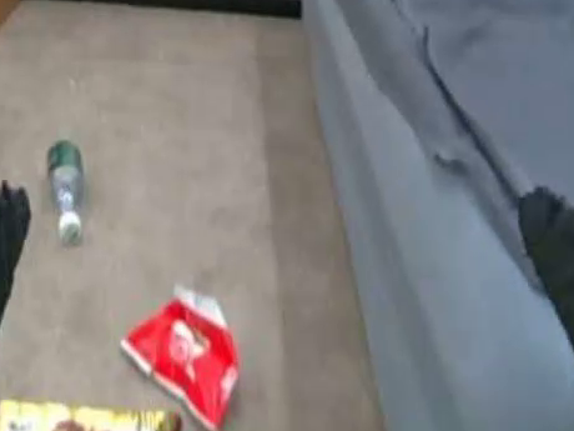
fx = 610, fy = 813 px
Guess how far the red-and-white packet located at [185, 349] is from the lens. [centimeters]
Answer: The camera is 72.9 centimeters from the red-and-white packet located at [185, 349].
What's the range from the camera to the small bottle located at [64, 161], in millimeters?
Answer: The depth is 976 millimeters.
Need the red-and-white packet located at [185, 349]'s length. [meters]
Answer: That's around 0.132 meters.
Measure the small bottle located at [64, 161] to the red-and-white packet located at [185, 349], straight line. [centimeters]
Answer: Somewhere around 37.4 centimeters.
